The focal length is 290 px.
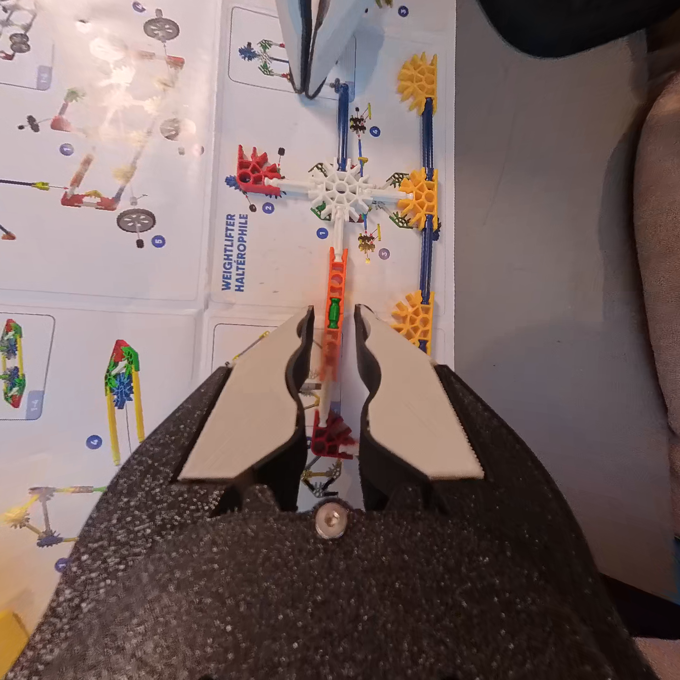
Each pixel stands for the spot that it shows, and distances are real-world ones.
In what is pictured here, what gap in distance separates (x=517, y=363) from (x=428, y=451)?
0.465ft

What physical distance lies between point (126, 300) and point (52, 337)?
0.038 meters

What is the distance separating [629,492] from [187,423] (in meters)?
0.259

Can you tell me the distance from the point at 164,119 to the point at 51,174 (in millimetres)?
64

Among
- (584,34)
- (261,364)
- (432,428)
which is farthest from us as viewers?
(584,34)

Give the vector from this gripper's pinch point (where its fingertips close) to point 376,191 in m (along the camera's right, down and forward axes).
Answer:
(0.022, -0.075, 0.018)

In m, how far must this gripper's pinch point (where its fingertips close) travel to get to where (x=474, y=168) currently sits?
0.133

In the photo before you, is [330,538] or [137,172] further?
[137,172]

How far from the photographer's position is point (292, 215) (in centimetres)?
16.5

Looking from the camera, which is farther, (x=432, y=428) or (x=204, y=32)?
(x=204, y=32)

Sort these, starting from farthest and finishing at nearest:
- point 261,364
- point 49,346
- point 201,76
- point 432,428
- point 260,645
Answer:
point 201,76
point 49,346
point 261,364
point 432,428
point 260,645

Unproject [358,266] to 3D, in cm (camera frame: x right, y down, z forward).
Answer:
(1.1, -4.3, 16.9)

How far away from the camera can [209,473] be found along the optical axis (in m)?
0.064

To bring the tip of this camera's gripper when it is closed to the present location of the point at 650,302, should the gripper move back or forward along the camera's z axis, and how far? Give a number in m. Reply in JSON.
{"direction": "forward", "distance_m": 0.027}

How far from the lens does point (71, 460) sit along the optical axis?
139 millimetres

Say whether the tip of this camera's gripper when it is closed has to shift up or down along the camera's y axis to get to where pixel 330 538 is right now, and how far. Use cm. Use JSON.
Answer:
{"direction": "down", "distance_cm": 5.0}

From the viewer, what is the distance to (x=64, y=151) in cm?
14.9

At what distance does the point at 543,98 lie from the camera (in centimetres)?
19.5

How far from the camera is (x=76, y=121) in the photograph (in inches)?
5.96

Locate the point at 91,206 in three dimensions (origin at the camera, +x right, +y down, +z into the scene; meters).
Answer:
(-0.130, -0.070, 0.150)

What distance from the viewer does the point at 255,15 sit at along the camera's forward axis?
170 mm

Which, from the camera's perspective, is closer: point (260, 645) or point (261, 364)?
point (260, 645)

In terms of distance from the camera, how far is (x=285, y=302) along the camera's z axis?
0.529ft

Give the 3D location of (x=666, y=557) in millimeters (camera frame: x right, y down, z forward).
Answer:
(207, 138, 181)

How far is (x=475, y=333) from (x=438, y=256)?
53 millimetres

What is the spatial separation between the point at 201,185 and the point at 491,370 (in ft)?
0.658

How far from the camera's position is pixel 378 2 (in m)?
0.182
